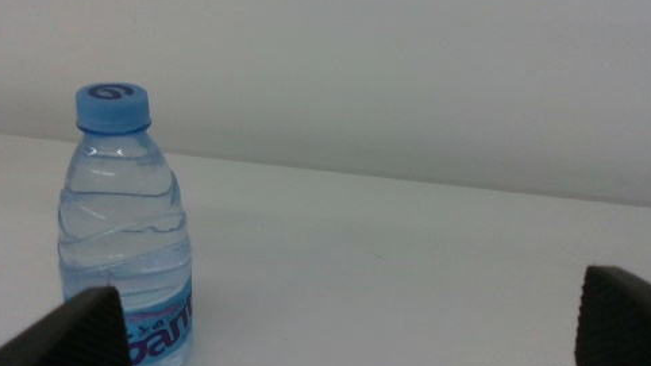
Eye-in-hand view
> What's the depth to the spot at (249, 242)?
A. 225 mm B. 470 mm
B. 470 mm
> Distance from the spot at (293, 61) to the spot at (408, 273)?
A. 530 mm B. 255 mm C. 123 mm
B. 255 mm
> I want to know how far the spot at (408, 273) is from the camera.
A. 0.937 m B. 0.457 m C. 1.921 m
B. 0.457 m
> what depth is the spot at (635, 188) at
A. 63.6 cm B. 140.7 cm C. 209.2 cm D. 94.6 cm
A. 63.6 cm
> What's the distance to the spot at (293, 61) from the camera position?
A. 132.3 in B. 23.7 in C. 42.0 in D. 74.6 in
B. 23.7 in
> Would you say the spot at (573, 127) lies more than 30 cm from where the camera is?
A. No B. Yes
B. Yes
